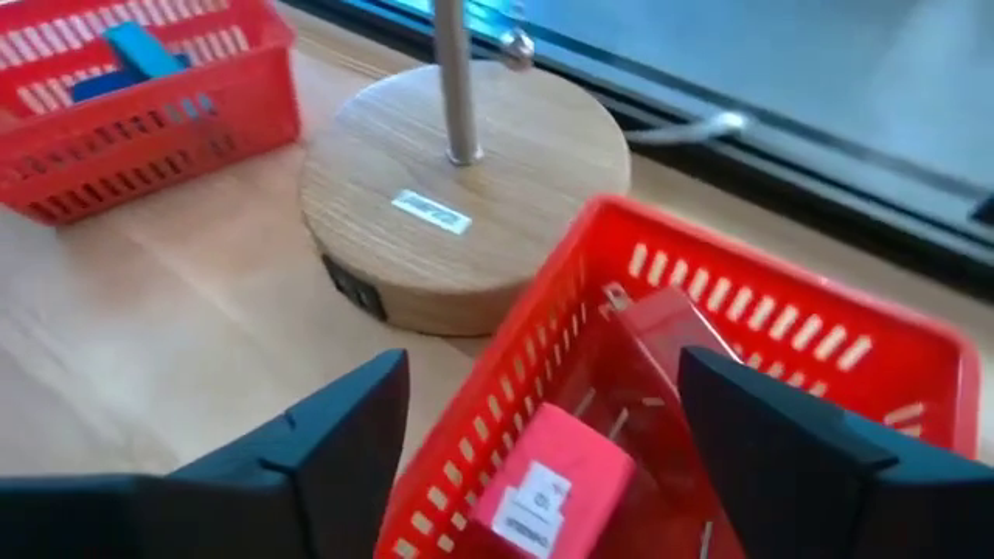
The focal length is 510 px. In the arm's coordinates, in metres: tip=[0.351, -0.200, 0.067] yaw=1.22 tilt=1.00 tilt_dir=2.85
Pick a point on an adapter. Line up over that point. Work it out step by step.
Adapter: at (553, 482)
Going straight down, the gripper lands at: (556, 430)
Offset right in the picture ≈ -0.002 m
Offset up in the picture ≈ -0.015 m
Picture right, in the arm's axes = (cos(yaw), sin(yaw)) = (cos(1.22), sin(1.22)) = (0.344, 0.939)
Picture up, in the arm's axes = (-sin(yaw), cos(yaw)) = (-0.939, 0.344)
Move = offset right · picture right + offset up · picture up = -0.002 · (0.344, 0.939) + (-0.015) · (-0.939, 0.344) = (0.013, -0.007) m
New position = tip + move = (0.351, -0.200) + (0.013, -0.007) = (0.364, -0.207) m
Length of the move = √(0.013² + (-0.007)²) = 0.015 m
Lined up before the move (within 0.02 m)? 0.015 < 0.02, so yes
